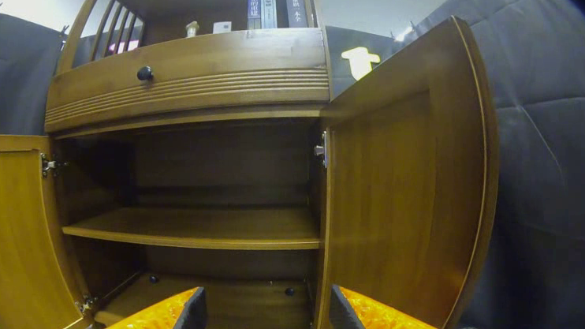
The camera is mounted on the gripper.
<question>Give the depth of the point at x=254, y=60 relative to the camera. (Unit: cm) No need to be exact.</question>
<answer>34cm</answer>
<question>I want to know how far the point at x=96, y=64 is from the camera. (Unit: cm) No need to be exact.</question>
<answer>32cm</answer>
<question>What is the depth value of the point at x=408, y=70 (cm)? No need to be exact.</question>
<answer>13cm</answer>
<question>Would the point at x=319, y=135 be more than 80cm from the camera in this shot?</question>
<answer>No</answer>
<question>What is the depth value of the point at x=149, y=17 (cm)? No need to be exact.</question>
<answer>62cm</answer>
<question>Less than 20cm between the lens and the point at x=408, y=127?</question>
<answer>Yes</answer>
